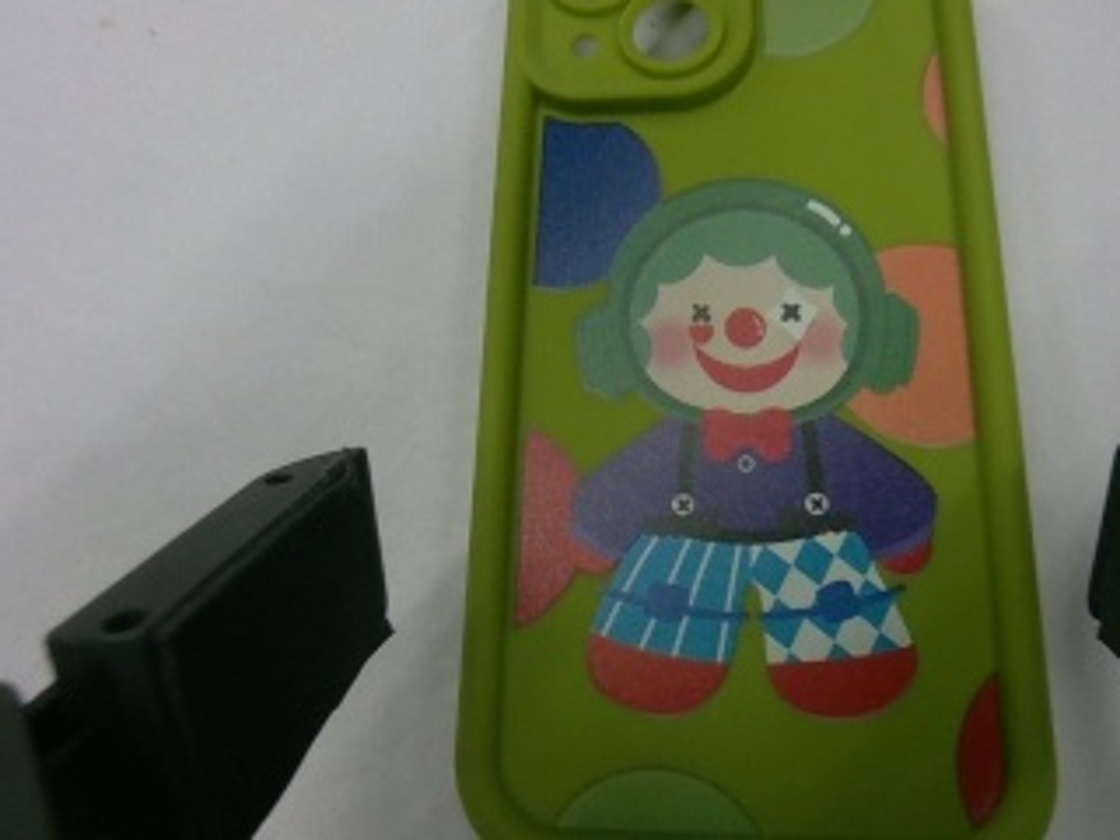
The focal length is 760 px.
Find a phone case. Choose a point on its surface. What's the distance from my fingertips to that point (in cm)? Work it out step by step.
Where the fingertips would meet: pixel (744, 463), depth ≈ 11.2 cm
Phone case: pixel (754, 670), depth ≈ 10.0 cm
Ahead = object depth − fingertip depth = 10.0 − 11.2 = -1.2 cm
Right of the fingertips ≈ 0.0 cm
Down from the fingertips ≈ 2.7 cm
Total distance = √(ahead² + right² + down²) = √((-1.2)² + 0.0² + 2.7²) = 3.0 cm
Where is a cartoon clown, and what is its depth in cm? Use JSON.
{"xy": [754, 498], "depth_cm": 10.6}
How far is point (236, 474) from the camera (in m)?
0.12
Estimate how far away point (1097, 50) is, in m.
0.13
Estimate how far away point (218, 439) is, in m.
0.12
